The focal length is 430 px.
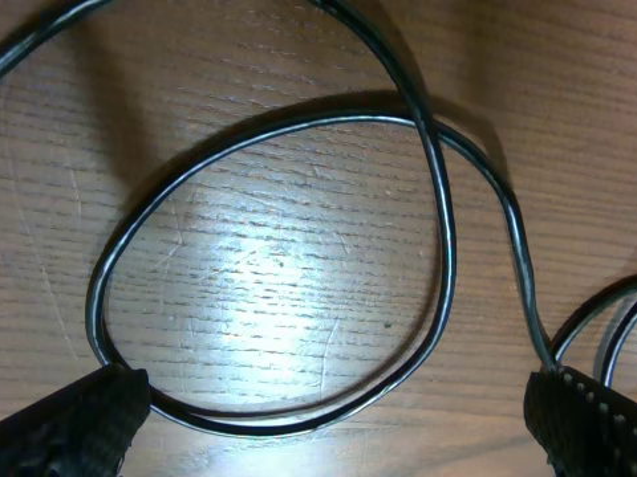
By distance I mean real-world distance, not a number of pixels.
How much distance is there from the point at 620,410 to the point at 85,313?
0.139m

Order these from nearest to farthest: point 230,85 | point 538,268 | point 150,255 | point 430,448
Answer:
point 230,85 → point 150,255 → point 538,268 → point 430,448

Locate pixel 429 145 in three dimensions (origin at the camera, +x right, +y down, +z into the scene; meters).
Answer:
(0.031, -0.026, 0.118)

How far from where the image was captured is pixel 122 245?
126 millimetres

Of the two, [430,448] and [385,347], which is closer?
[385,347]

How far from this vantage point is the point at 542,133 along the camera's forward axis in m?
0.128

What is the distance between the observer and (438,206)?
0.427ft

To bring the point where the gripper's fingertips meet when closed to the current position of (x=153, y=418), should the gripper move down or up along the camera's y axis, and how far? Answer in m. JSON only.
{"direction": "down", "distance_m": 0.034}

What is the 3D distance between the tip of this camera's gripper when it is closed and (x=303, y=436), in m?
0.099

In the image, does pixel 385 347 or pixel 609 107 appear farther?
pixel 385 347

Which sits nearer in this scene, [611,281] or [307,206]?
[307,206]

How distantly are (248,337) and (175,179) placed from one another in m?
0.061

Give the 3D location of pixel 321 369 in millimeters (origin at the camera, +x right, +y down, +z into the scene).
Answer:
(1, 49, 163)

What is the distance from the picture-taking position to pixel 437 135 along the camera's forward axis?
0.118 metres

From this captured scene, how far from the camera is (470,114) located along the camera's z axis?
12.2 cm

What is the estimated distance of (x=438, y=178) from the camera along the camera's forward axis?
124mm

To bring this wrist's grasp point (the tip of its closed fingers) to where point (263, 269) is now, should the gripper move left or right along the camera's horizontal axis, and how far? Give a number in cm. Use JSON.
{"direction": "left", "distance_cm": 2.1}

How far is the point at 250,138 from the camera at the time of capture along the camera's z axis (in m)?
0.116

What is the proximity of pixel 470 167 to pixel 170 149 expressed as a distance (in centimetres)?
8.7

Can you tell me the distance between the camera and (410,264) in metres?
0.145

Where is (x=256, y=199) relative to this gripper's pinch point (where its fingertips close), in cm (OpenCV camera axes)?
(-2.2, -4.5, 3.2)

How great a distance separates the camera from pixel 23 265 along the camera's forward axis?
0.419ft

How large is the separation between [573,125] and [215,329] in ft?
0.434

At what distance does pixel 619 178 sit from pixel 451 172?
0.200 ft

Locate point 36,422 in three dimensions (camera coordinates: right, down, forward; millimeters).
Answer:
(-45, 29, 70)

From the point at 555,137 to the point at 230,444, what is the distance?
0.166 metres

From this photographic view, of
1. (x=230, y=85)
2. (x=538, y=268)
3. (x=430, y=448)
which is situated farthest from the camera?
(x=430, y=448)
